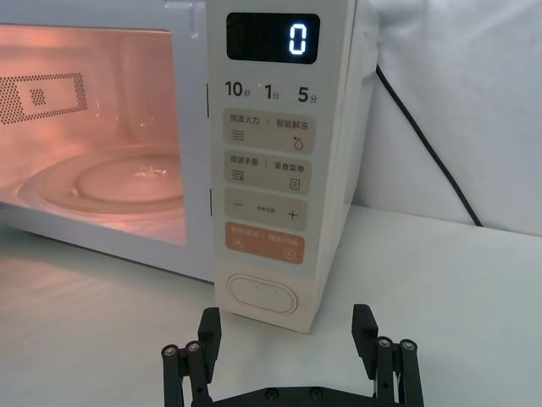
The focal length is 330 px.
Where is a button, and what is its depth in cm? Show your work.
Position in the image: (263, 295)
Endpoints: (226, 283), (297, 304)
Size in pixels = sqrt((297 - 226)^2 + (304 - 283)^2) = 74 px
Physical size: about 5.9 cm
Distance from the camera = focal length * physical size / size in pixels = 330 * 5.9 / 74 = 26.3 cm
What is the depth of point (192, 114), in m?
0.22
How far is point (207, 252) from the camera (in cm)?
26.0
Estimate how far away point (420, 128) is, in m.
0.45
